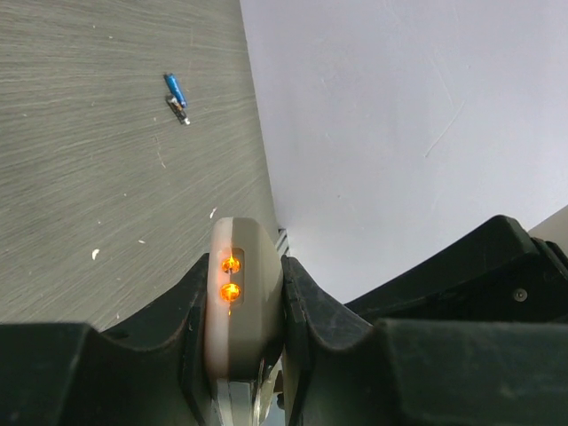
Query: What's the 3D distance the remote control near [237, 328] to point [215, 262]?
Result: about 2.0 cm
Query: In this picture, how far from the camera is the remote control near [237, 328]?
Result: about 9.5 cm
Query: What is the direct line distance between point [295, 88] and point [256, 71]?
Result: about 8.5 cm
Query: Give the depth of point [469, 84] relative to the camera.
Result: about 70.3 cm
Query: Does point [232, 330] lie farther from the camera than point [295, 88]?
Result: no
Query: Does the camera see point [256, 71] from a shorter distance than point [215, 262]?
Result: no
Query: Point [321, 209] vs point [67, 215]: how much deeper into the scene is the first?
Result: about 54.6 cm
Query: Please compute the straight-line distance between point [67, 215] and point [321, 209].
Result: about 60.0 cm
